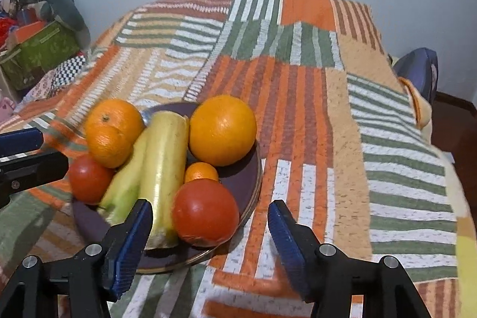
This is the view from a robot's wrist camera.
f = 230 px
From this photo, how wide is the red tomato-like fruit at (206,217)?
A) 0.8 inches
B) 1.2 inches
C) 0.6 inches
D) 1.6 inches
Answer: D) 1.6 inches
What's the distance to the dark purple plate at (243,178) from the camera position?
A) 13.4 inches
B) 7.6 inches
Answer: B) 7.6 inches
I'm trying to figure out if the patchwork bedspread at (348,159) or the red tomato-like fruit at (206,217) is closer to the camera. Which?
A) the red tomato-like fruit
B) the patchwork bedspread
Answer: A) the red tomato-like fruit
